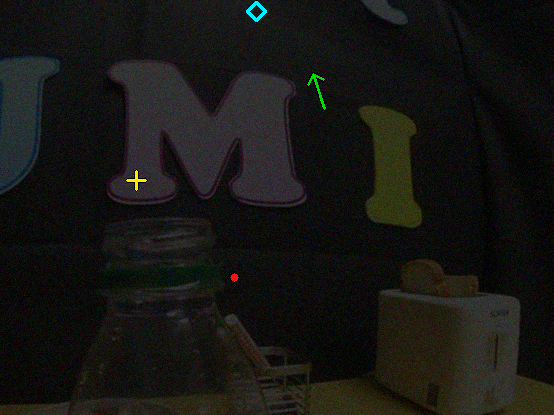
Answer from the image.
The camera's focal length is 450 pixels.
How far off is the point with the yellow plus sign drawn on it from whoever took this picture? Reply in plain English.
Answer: I'd say 644 mm.
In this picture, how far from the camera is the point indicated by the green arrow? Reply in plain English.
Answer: Around 880 mm.
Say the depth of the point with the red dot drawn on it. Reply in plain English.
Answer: It's roughly 681 mm from the lens.
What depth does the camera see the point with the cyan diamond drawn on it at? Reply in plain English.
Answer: 863 mm.
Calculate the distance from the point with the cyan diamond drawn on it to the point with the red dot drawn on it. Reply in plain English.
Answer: The distance is about 634 mm.
